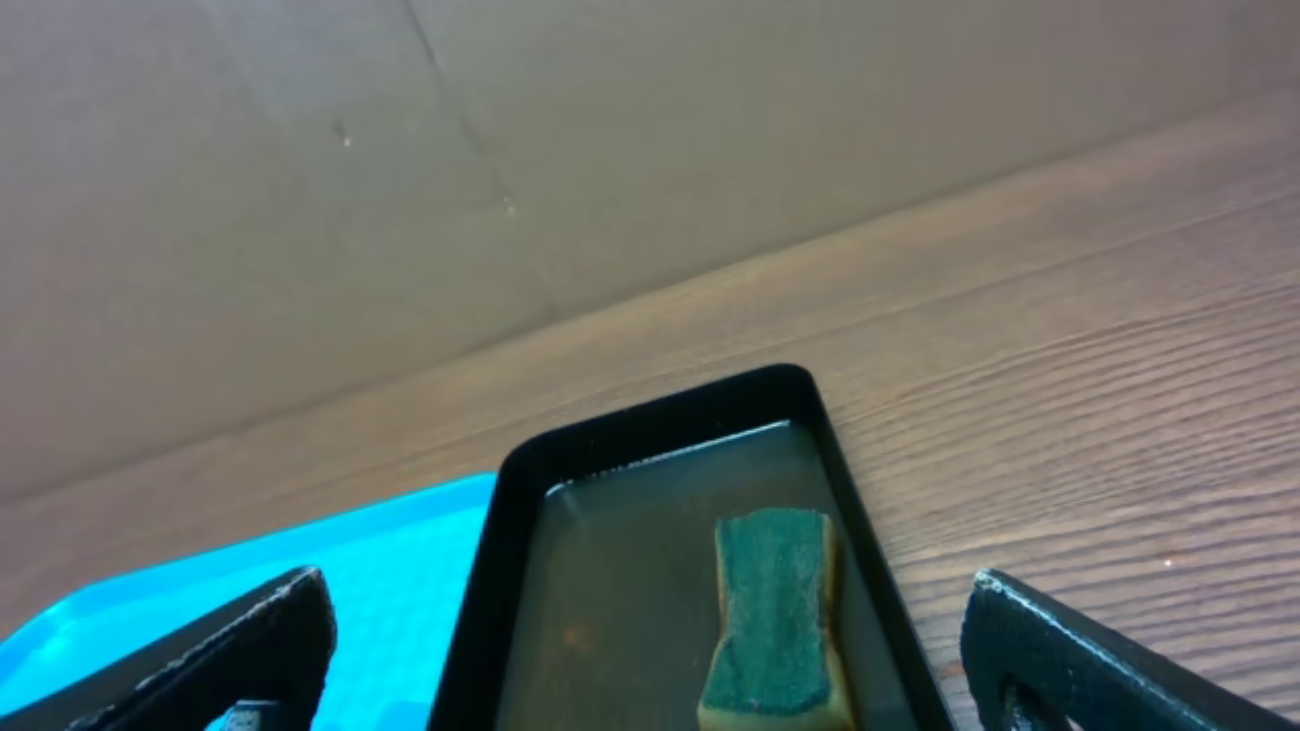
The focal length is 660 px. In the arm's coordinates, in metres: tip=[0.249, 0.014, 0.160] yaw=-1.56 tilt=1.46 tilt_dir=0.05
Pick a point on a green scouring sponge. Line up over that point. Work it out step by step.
Green scouring sponge: pixel (774, 687)
Spot straight below the gripper: below the image
Error right in the image ≈ -0.003 m
Error up in the image ≈ 0.072 m
Image right, in the arm's axes = (cos(yaw), sin(yaw)) = (cos(-1.56), sin(-1.56)) = (0.011, -1.000)
Image up, in the arm's axes = (-sin(yaw), cos(yaw)) = (1.000, 0.011)
Move = error right × image right + error up × image up = -0.003 × (0.011, -1.000) + 0.072 × (1.000, 0.011) = (0.072, 0.004) m
Goal = tip + move = (0.249, 0.014) + (0.072, 0.004) = (0.321, 0.018) m
Length of the move = √(0.072² + 0.004²) = 0.072 m
Lined up already (within 0.02 m)? 0.072 ≥ 0.02, so no
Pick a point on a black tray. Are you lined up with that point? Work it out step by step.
Black tray: pixel (583, 640)
Spot straight below the gripper: below the image
Error right in the image ≈ -0.094 m
Error up in the image ≈ 0.133 m
Image right, in the arm's axes = (cos(yaw), sin(yaw)) = (cos(-1.56), sin(-1.56)) = (0.011, -1.000)
Image up, in the arm's axes = (-sin(yaw), cos(yaw)) = (1.000, 0.011)
Move = error right × image right + error up × image up = -0.094 × (0.011, -1.000) + 0.133 × (1.000, 0.011) = (0.132, 0.095) m
Goal = tip + move = (0.249, 0.014) + (0.132, 0.095) = (0.381, 0.109) m
Length of the move = √(0.132² + 0.095²) = 0.163 m
Lined up (within 0.02 m)? 0.163 ≥ 0.02, so no
